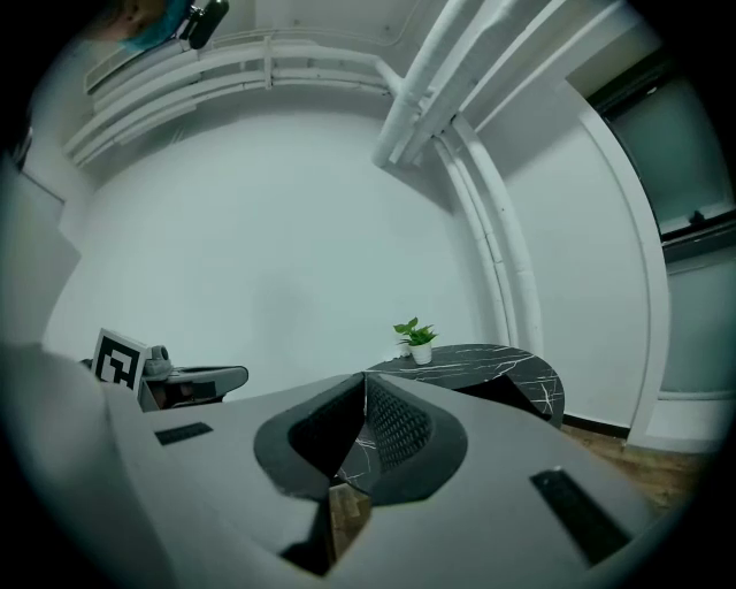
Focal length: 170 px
Who's farther from the camera here, the point at (477, 232) or the point at (454, 214)?
point at (454, 214)
Give an estimate of the distance between the point at (289, 213) and the point at (275, 313). [inches] Number only.
21.2
The point at (455, 140): less than 20 inches from camera? Write 1 for yes and 0 for no.
0
Tell me the distance between the point at (461, 338) and the point at (477, 232). [inches] Number only.
26.9
how far is the point at (455, 140) from the point at (384, 264) in real life
[inches] Number only.
34.8
